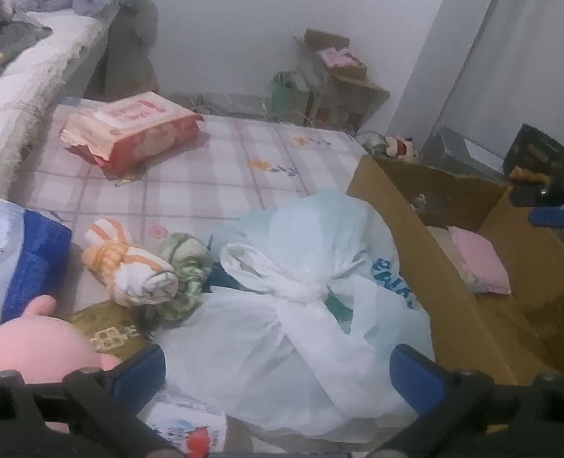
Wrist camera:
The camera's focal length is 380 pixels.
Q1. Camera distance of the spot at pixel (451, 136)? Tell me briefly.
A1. It's about 1.33 m away.

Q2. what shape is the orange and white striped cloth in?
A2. it's bunched into a short, lumpy roll.

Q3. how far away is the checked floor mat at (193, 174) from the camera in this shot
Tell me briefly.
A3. The camera is 0.51 m from the checked floor mat at (193, 174).

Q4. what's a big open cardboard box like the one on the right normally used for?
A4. storing or shipping things

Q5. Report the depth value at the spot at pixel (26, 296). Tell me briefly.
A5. Roughly 0.24 m from the viewpoint.

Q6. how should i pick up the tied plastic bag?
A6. lift it by the knot

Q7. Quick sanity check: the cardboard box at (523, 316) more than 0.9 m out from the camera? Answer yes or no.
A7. No.

